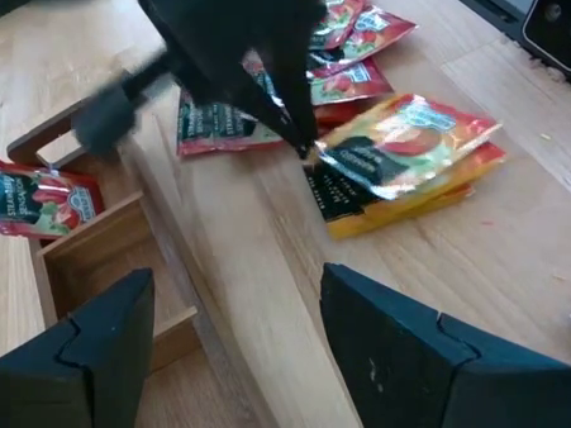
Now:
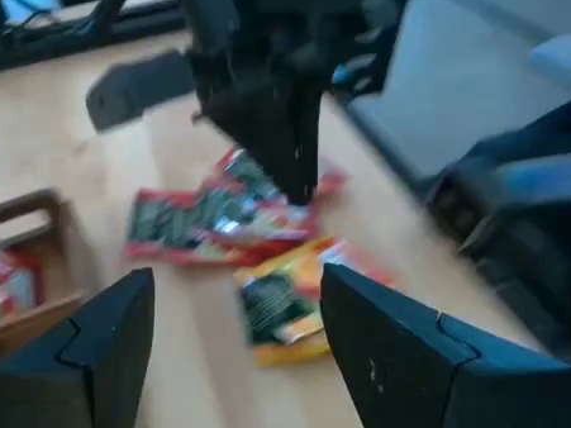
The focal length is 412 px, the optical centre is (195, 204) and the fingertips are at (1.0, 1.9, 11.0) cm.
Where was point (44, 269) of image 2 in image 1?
[101, 184]
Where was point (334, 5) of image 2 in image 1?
out of view
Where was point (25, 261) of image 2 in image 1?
[81, 179]
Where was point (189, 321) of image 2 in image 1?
[255, 207]
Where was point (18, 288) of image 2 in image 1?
[78, 203]
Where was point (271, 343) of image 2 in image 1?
[346, 216]
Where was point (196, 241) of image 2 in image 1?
[251, 126]
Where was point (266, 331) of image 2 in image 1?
[339, 205]
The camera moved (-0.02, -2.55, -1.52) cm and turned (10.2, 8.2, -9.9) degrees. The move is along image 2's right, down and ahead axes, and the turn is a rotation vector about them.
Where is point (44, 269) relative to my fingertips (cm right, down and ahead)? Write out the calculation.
Match in image 1: (101, 184)
Lens distortion: small
Corrected for the turn = (101, 184) rotated by (-10.2, -8.2, 9.9) degrees = (35, 236)
Shift in y = 236 − 269 = -33 px
Pixels from centre = 236 − 204 = 32 px
Depth = (focal length × move down − pixels from centre × move ahead) ÷ shift = (412 × (-2.55) − 32 × (-1.52)) ÷ (-33) = (-1050.6 − (-48.64)) ÷ (-33) = -1001.96 ÷ (-33) = 30.4 cm
Right of the camera = (x − centre x) × depth ÷ focal length = (44 − 195) × 30.4 ÷ 412 = -11.1 cm
Down from the camera = (y − centre y) × depth ÷ focal length = (269 − 204) × 30.4 ÷ 412 = 4.8 cm
Offset = (right, down, depth) − fingertips = (-11.1, 4.8, 30.4) − (1.0, 1.9, 11.0) = (-12.1, 2.9, 19.4) cm
Between the fingers? no
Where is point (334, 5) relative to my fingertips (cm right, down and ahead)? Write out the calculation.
Match in image 1: out of view, so can't triangulate
Depth ≈ 19.6 cm
Right of the camera ≈ 6.7 cm
Down from the camera ≈ -9.6 cm
Offset = (right, down, depth) − fingertips = (6.7, -9.6, 19.6) − (1.0, 1.9, 11.0) = (5.7, -11.5, 8.6) cm
Between the fingers? no
